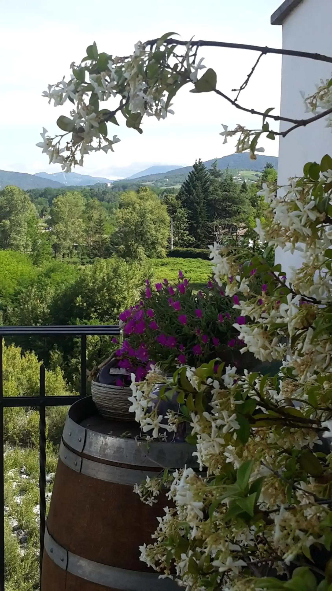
Let's figure out how wide the black railing post @ (42, 461) is.
(a) 0.02 metres
(b) 0.01 metres
(c) 0.09 metres
(d) 0.04 metres

a

If you measured the black railing post @ (42, 461) with a tape, what would you get along its longest side?
(a) 0.36 metres
(b) 0.86 metres
(c) 0.56 metres
(d) 1.32 metres

b

